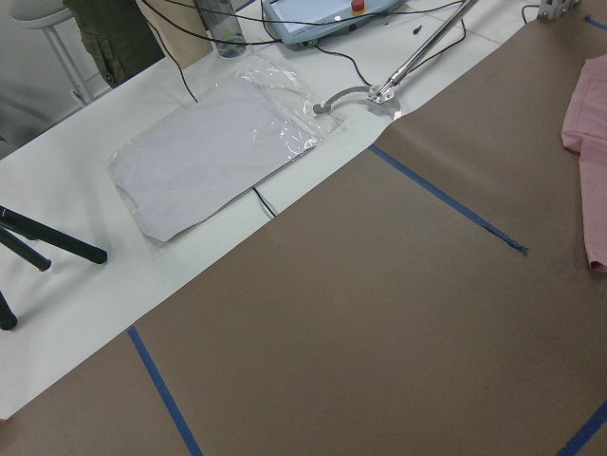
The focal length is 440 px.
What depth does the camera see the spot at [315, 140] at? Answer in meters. 0.811
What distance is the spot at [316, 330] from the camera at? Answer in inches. 19.5
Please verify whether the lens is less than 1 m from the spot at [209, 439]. Yes
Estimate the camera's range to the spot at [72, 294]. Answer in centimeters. 73.0
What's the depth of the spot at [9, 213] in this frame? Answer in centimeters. 64.7
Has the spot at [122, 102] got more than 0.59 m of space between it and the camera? Yes
